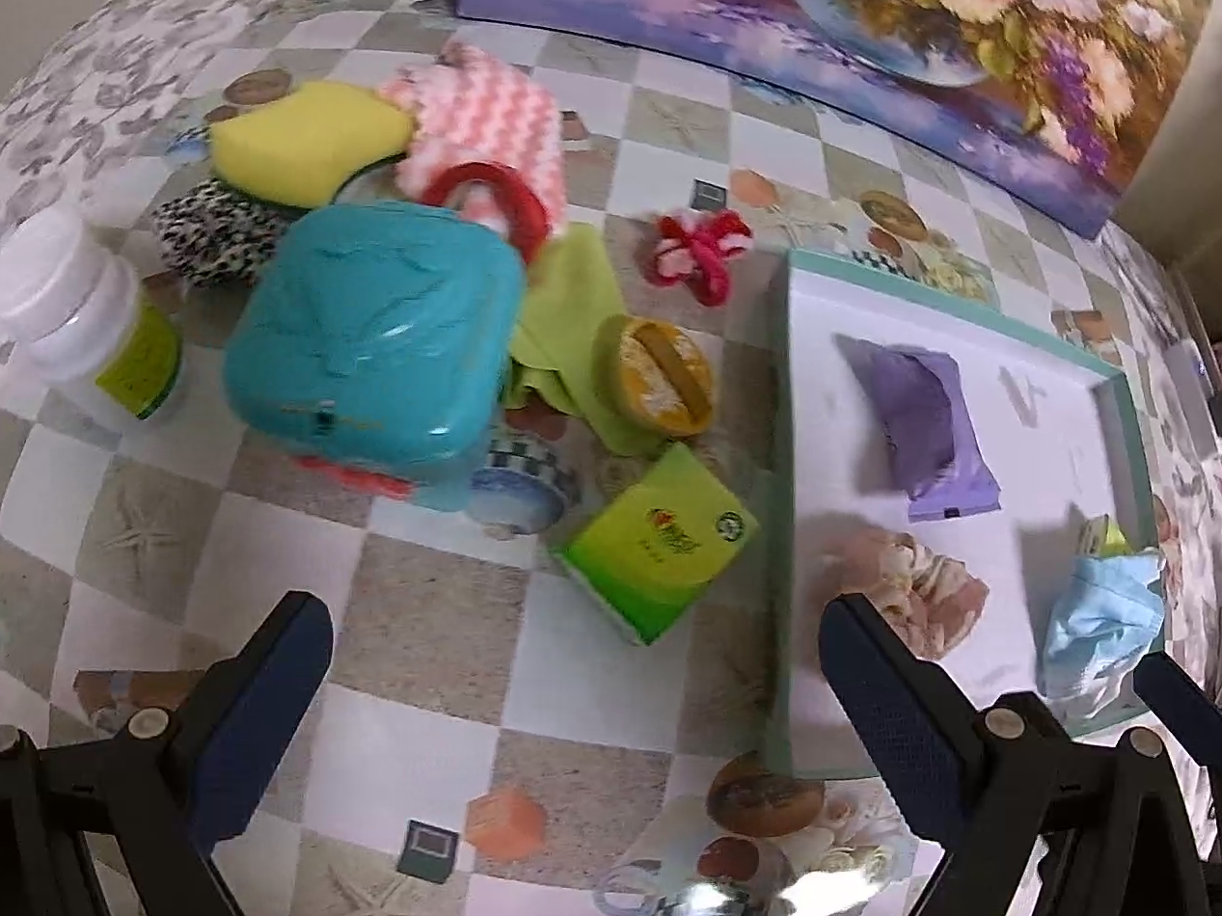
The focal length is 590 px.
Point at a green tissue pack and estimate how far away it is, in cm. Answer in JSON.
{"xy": [657, 540], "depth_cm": 20.7}
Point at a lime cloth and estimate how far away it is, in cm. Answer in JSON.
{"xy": [575, 309], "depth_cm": 25.5}
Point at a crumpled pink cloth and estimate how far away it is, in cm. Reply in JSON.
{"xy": [932, 588], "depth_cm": 20.7}
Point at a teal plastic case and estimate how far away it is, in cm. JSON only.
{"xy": [382, 337], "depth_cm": 15.4}
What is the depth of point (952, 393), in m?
0.225
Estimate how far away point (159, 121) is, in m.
0.296
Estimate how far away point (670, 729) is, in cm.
20.3
